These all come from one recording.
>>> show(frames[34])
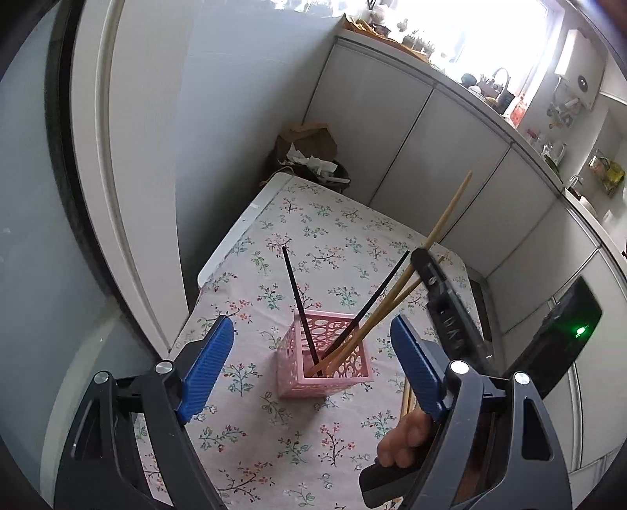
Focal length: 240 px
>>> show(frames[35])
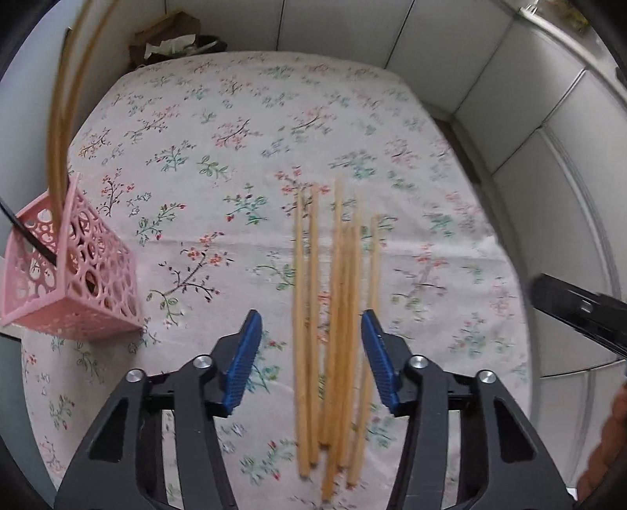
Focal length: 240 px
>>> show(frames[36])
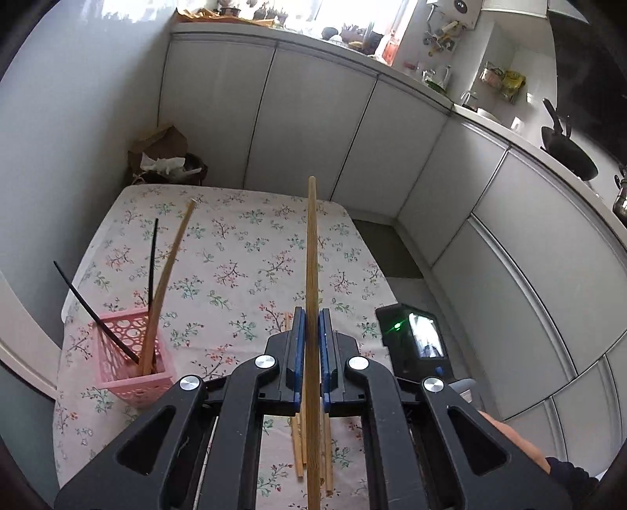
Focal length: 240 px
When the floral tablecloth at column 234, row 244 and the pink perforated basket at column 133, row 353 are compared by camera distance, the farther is the floral tablecloth.
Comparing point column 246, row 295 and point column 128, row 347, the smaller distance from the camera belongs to point column 128, row 347.
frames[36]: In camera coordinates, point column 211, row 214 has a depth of 46.7cm.
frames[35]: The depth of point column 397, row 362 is 7.7cm.
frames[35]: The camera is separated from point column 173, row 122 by 22.7cm.
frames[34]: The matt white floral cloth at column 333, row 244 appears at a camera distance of 47.4cm.
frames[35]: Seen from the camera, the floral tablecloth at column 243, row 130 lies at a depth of 23.8cm.
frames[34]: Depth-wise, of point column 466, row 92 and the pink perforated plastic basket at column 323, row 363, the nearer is the pink perforated plastic basket at column 323, row 363.
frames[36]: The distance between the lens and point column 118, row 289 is 28.0cm.
